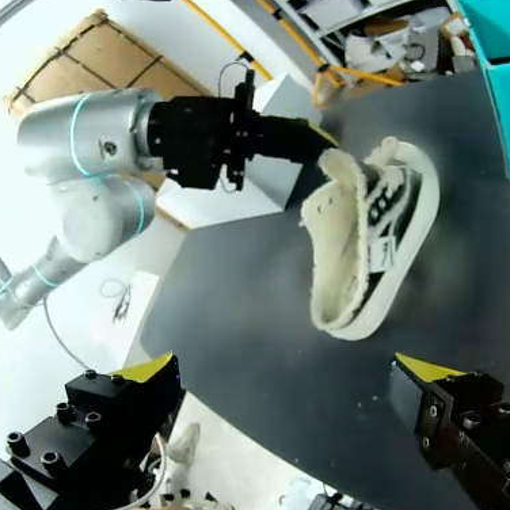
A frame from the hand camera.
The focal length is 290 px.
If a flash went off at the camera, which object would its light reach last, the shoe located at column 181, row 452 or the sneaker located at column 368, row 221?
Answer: The shoe
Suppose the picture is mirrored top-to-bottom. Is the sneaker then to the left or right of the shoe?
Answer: Right
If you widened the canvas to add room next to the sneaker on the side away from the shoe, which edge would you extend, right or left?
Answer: Right
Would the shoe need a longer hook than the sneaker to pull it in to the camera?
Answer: Yes
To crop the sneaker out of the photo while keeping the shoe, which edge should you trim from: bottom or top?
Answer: Top
